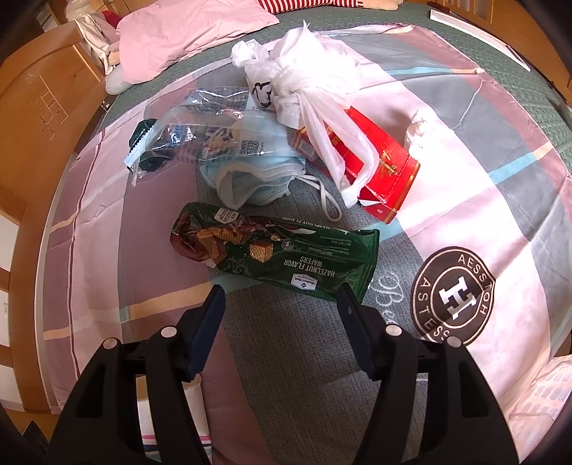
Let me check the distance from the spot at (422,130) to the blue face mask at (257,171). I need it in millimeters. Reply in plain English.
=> The spot at (422,130) and the blue face mask at (257,171) sit about 131 mm from each other.
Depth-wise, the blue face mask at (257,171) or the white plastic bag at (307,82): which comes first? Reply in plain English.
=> Depth-wise, of the blue face mask at (257,171) and the white plastic bag at (307,82), the nearer is the white plastic bag.
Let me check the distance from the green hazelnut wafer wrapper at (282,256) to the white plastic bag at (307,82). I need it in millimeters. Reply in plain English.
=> A straight line from the green hazelnut wafer wrapper at (282,256) to the white plastic bag at (307,82) would be 111 mm long.
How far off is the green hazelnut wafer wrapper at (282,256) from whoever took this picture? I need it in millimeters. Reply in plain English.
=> Relative to the camera, the green hazelnut wafer wrapper at (282,256) sits at a depth of 135 mm.
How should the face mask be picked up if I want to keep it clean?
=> Lift it by its ear loops and avoid touching the fabric in the middle.
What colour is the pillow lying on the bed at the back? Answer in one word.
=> Pink
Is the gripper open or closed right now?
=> The gripper is open, with a wide gap between its two black fingers.
